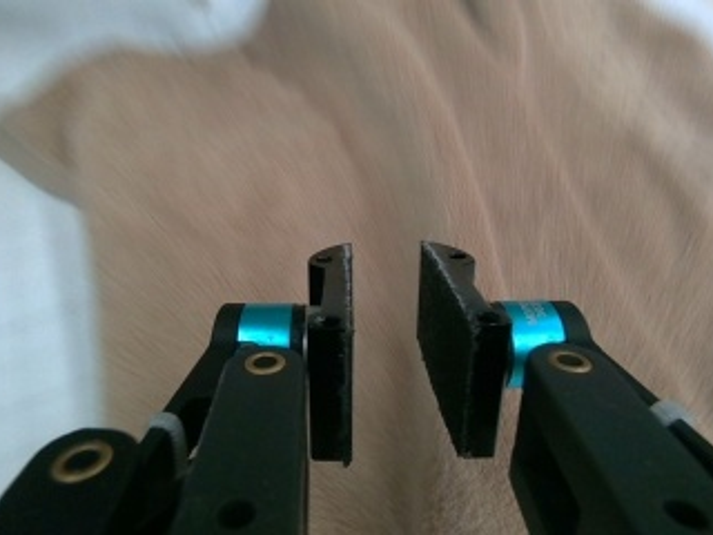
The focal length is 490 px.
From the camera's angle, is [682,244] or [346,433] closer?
[346,433]

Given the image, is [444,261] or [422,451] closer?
[444,261]

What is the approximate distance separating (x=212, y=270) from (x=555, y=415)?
7.45 inches

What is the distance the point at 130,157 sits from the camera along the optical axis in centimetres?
26.3

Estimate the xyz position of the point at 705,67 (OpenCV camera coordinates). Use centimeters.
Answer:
(21.1, -12.1, 30.1)

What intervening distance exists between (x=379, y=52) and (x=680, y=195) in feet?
0.618

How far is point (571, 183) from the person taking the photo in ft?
0.833

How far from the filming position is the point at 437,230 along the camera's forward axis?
0.748 ft

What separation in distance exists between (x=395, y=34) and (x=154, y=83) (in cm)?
15.7

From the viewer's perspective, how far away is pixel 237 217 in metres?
0.242

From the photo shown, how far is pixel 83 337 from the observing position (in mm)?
210

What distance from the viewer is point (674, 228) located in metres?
0.240

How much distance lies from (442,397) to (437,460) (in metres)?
0.094

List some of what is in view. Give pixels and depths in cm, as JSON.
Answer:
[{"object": "towel", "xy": [422, 134], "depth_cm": 26.3}]

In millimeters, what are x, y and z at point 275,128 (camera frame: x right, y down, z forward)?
(-47, -79, 274)

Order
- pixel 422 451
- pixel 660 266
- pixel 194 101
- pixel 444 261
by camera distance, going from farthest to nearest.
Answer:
pixel 194 101 → pixel 660 266 → pixel 422 451 → pixel 444 261

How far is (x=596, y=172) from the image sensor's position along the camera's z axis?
0.846 feet

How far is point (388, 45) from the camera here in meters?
0.311
